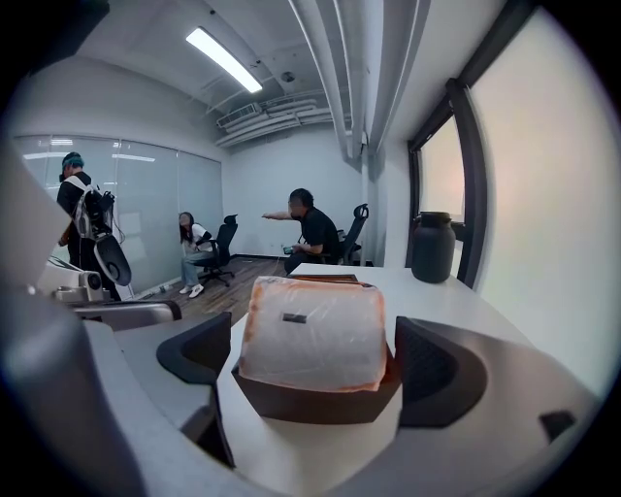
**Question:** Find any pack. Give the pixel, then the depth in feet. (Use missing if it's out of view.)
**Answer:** [310, 325], 0.3 feet

